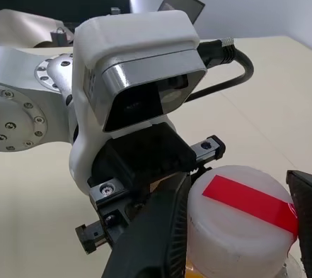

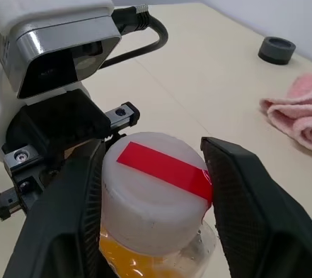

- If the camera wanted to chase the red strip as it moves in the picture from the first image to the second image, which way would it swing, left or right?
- Left
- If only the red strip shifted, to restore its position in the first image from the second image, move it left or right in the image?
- Right
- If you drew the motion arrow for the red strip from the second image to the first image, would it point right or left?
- Right
